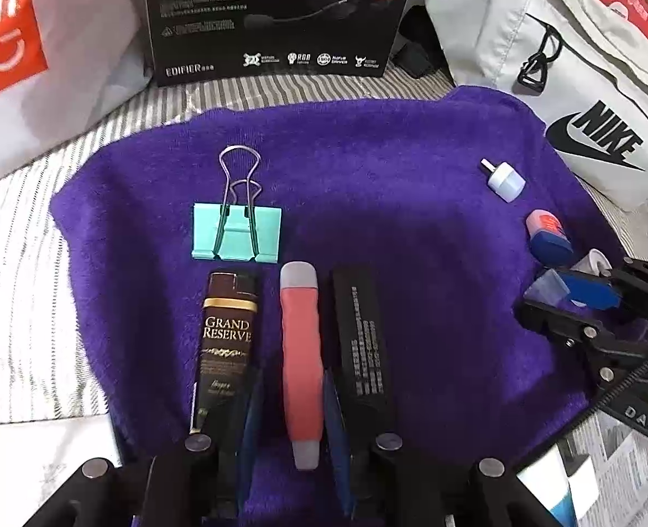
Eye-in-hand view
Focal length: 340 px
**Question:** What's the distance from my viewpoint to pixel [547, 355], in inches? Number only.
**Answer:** 6.5

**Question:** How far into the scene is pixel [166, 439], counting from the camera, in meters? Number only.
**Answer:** 0.101

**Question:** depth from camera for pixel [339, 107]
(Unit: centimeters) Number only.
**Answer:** 19.1

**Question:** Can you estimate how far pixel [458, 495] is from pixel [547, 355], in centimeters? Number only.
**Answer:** 14.6

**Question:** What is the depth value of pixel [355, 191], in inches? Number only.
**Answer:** 7.8

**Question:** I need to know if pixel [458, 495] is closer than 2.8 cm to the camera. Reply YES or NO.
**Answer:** NO

